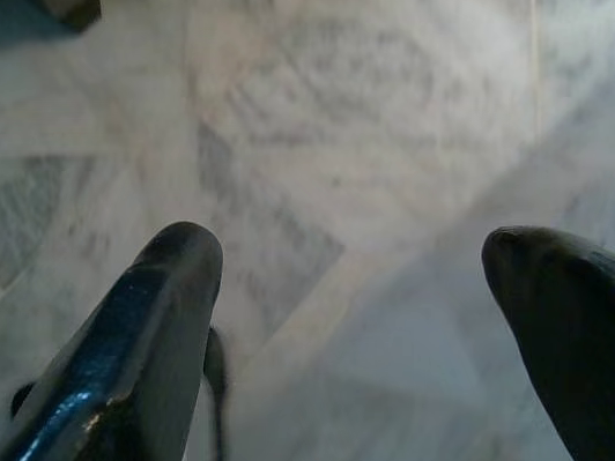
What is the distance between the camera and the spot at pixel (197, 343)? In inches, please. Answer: 3.4 inches
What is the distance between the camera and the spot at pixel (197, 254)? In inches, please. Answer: 3.4 inches
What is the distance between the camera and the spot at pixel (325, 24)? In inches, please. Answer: 27.9 inches
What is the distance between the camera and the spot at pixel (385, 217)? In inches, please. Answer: 27.3 inches
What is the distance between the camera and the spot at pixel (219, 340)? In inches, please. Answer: 25.5 inches
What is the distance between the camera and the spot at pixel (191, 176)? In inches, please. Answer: 26.1 inches
